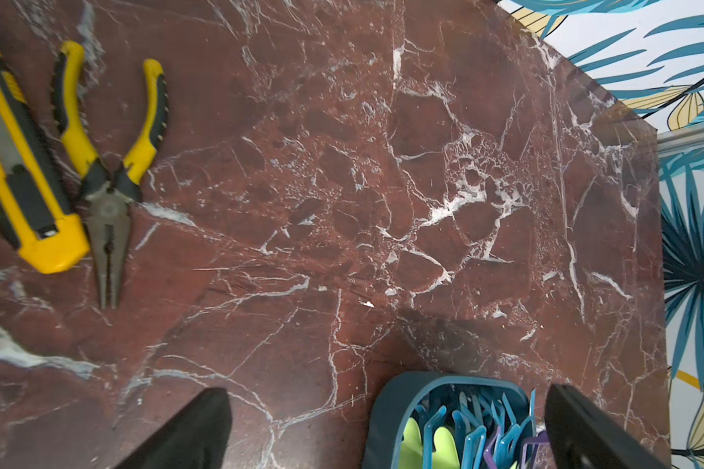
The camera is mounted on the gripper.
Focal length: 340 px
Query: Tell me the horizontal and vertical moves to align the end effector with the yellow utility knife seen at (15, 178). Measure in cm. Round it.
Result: left: 21 / up: 2
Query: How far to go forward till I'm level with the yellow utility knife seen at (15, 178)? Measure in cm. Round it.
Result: 12
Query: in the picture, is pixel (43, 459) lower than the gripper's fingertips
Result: yes
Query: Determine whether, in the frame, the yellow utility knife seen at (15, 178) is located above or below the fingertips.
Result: above
